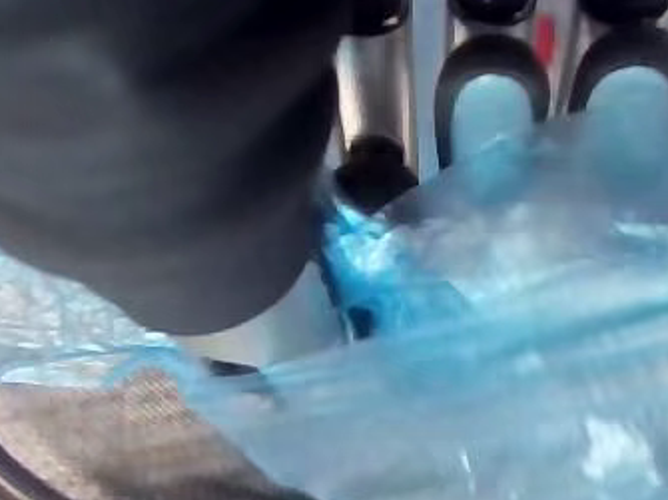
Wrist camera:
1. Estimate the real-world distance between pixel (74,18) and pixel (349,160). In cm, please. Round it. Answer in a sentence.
Measured in 3D, the distance from pixel (74,18) to pixel (349,160) is 6 cm.
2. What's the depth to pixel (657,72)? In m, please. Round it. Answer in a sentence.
From the lens, pixel (657,72) is about 0.09 m away.
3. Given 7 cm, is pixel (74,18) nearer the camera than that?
yes
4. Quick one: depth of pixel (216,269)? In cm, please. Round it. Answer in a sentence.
Pixel (216,269) is at a depth of 8 cm.
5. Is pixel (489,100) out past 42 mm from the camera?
yes
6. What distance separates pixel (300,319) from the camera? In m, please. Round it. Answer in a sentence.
Pixel (300,319) is at a depth of 0.11 m.
